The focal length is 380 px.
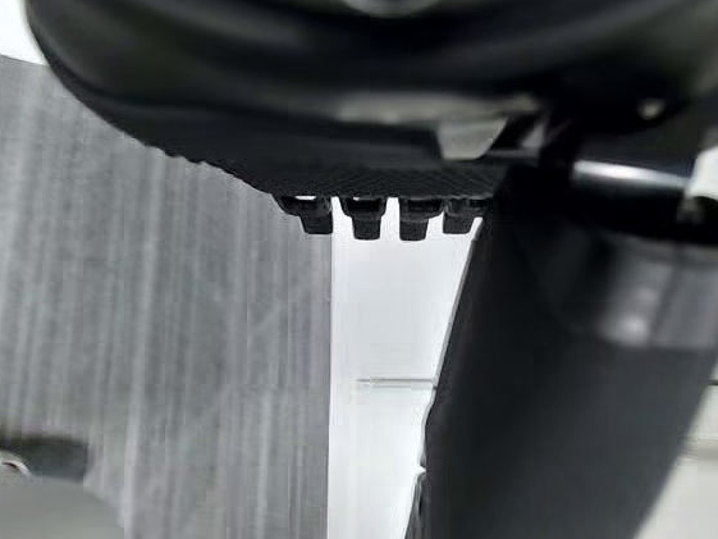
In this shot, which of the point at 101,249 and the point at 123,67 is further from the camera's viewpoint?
the point at 101,249

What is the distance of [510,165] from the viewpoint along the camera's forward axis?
0.183ft

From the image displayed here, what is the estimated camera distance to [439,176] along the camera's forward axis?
6.4 cm

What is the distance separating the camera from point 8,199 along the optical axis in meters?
0.529

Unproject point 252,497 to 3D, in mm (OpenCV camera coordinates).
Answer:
(-162, 348, 570)

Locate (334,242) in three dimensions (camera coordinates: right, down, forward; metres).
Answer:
(-0.045, -0.050, 0.730)

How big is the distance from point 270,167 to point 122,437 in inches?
23.33

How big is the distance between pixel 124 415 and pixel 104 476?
7.8cm

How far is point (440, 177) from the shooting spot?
6.4cm

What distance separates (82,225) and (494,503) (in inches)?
25.46

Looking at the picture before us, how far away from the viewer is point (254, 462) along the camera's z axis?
58.3 centimetres

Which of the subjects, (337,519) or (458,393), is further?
(337,519)

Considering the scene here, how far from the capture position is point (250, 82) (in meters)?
0.049

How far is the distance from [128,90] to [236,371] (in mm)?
601

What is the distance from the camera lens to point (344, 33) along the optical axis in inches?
1.72

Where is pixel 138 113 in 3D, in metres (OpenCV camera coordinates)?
(-0.030, -0.021, 0.056)

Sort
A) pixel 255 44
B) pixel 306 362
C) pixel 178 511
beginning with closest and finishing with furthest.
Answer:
pixel 255 44
pixel 178 511
pixel 306 362

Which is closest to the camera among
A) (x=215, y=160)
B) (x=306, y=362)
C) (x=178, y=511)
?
(x=215, y=160)

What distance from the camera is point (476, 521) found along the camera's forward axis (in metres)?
0.059

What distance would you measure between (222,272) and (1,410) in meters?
0.309

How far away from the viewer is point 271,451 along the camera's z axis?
59.8cm

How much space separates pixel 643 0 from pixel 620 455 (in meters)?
0.054

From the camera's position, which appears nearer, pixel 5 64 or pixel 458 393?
pixel 458 393
